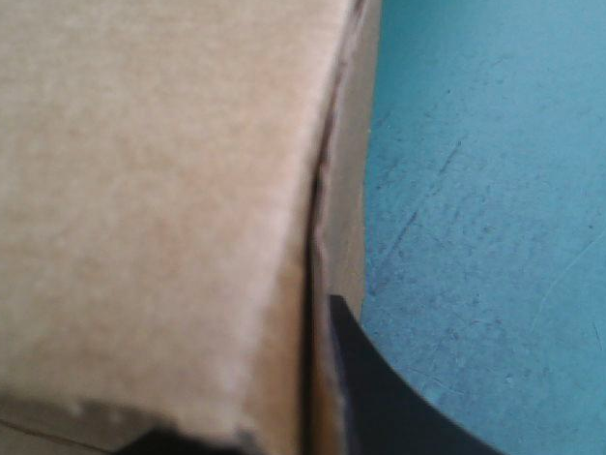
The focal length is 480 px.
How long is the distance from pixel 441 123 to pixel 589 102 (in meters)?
0.087

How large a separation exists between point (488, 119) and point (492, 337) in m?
0.128

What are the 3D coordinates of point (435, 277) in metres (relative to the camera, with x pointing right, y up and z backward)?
(0.067, -0.025, -0.245)

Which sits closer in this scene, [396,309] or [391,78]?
[396,309]

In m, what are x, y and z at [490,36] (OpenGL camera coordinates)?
(0.122, 0.125, -0.309)

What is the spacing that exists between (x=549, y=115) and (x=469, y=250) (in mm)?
101

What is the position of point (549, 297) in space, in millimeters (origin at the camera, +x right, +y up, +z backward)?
(119, -34, -236)

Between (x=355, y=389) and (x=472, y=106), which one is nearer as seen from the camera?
(x=355, y=389)

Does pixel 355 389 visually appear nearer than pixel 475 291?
Yes

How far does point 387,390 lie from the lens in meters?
0.079

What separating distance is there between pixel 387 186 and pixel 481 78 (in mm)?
97

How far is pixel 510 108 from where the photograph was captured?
0.934 feet

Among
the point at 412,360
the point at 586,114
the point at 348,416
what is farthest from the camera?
the point at 586,114

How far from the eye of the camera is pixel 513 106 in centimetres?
28.5

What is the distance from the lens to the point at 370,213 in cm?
26.3

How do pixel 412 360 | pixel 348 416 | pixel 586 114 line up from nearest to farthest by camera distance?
pixel 348 416 < pixel 412 360 < pixel 586 114

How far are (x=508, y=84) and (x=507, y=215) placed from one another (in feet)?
0.297

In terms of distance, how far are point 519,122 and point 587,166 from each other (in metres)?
0.043

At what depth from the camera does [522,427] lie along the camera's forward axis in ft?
0.700

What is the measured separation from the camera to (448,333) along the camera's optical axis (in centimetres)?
23.3

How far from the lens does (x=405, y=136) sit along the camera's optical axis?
283 mm

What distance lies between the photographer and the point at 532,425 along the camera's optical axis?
213 mm

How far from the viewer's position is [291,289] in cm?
9.3
